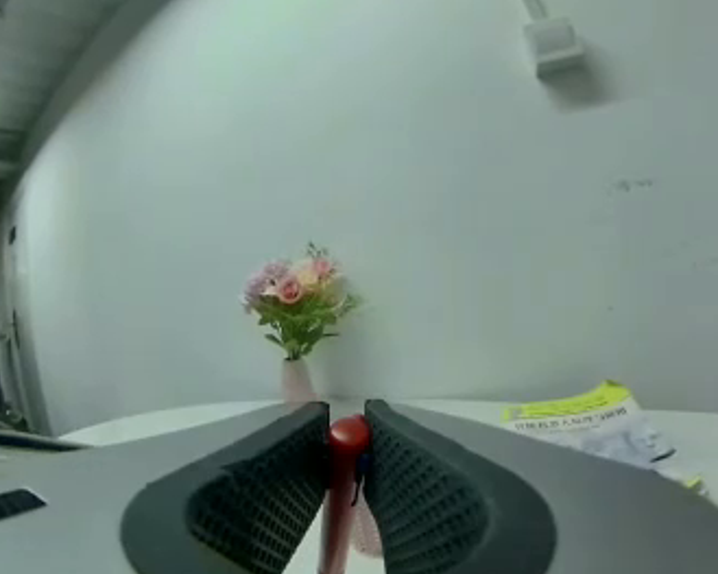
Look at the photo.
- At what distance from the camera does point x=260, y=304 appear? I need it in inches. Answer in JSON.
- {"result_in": 23.6}
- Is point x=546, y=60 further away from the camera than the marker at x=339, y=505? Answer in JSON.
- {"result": true}
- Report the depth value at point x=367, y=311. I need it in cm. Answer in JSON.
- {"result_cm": 68.1}
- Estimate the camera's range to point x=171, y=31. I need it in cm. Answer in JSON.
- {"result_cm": 90.7}
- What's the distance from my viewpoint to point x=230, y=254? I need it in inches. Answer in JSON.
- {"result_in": 32.6}
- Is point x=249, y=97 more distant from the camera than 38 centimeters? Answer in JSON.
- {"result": true}
